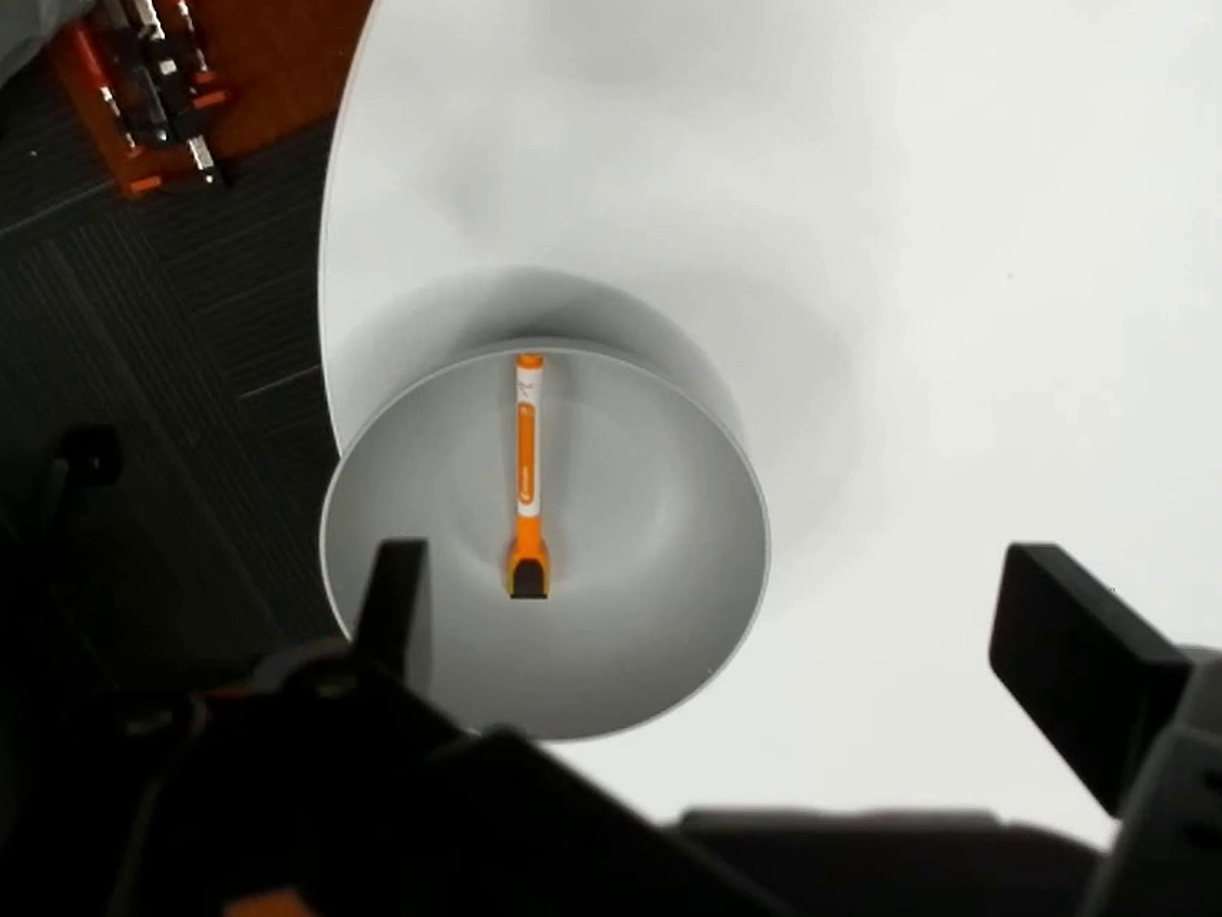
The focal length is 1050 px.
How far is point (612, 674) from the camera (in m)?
0.449
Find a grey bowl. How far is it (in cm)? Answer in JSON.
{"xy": [653, 589], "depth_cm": 46.2}
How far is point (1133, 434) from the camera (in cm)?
43.6
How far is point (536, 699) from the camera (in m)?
0.445
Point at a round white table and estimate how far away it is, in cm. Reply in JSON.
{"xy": [949, 300], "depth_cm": 41.7}
